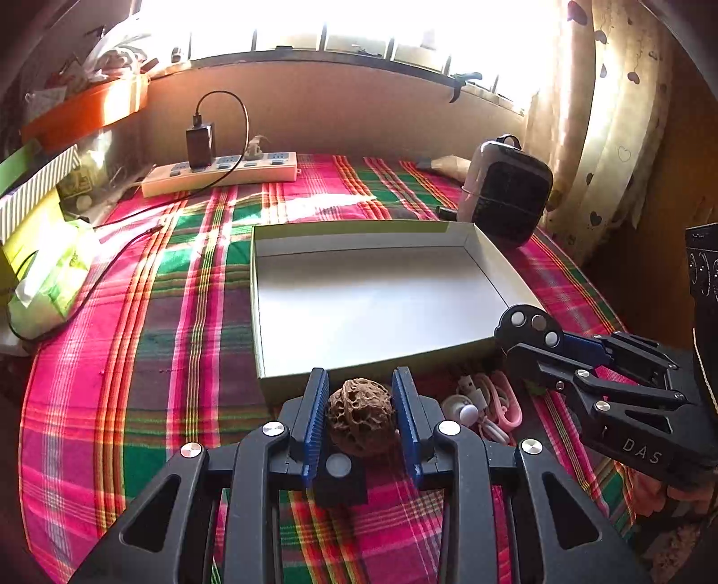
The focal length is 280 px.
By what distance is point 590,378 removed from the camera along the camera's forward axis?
9.1cm

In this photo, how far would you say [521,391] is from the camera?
0.637ft

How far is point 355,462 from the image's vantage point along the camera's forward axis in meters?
0.127

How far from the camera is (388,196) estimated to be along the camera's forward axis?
15.34 inches

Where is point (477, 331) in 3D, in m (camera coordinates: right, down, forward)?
(0.105, 0.023, 0.230)

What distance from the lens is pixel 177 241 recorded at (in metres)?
0.252

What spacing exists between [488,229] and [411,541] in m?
0.343

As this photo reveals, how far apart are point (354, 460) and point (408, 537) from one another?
0.207 ft

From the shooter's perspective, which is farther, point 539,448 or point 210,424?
point 210,424

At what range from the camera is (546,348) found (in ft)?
0.455

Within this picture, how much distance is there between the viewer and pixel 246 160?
36.3 centimetres

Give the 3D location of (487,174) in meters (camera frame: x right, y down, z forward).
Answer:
(0.152, -0.155, 0.276)

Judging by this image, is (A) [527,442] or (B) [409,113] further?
(B) [409,113]

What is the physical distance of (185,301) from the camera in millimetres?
204

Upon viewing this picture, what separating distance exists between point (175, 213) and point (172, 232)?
50 mm

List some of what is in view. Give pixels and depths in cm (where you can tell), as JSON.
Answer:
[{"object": "tissue pack", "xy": [49, 279]}, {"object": "shallow white box", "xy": [359, 309], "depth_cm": 22.5}, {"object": "white power strip", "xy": [220, 173], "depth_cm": 33.4}, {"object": "brown wrinkled walnut", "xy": [359, 415], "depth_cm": 10.0}, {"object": "plaid cloth", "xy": [179, 314], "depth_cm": 19.4}]

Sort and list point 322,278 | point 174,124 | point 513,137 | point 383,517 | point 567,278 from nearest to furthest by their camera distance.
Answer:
point 383,517
point 322,278
point 513,137
point 567,278
point 174,124

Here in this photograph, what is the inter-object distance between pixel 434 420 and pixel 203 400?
0.147 meters
